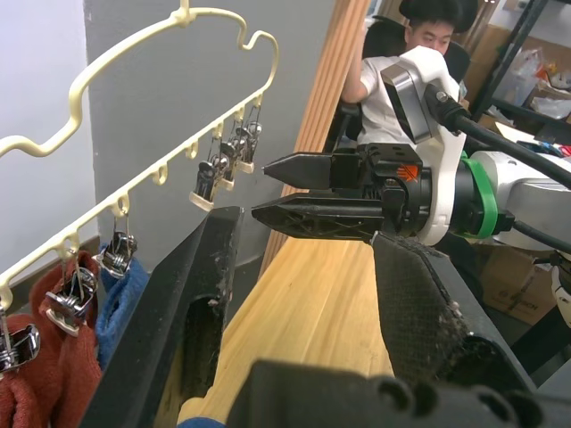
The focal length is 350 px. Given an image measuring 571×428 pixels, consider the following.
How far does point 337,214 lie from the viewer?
0.19m

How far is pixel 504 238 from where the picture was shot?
220 mm

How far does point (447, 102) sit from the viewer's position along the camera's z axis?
16.7 cm

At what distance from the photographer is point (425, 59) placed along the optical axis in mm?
174

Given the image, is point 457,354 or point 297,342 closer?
point 457,354

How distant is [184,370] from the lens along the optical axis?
0.205 ft

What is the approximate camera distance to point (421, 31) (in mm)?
974

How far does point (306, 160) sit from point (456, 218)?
101mm

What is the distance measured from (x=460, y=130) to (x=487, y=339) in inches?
5.11

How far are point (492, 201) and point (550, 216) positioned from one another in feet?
0.14

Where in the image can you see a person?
(378,96)

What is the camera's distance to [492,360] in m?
0.06

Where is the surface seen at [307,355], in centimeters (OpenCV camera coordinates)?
(2.5, 16.0, 39.9)

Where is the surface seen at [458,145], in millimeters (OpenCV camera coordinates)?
(93, -37, 188)

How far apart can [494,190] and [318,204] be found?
0.11 metres

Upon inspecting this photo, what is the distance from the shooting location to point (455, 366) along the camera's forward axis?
0.06 meters

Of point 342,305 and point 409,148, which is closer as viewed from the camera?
point 409,148

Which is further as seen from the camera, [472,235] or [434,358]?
[472,235]
